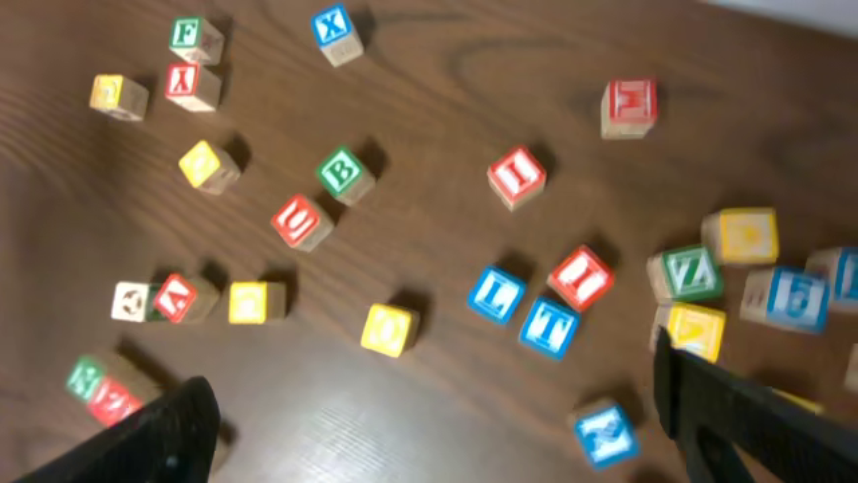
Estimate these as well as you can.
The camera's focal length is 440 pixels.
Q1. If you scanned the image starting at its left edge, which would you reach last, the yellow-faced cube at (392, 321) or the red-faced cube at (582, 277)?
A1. The red-faced cube.

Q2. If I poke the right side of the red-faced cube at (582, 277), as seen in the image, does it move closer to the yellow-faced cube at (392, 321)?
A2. Yes.

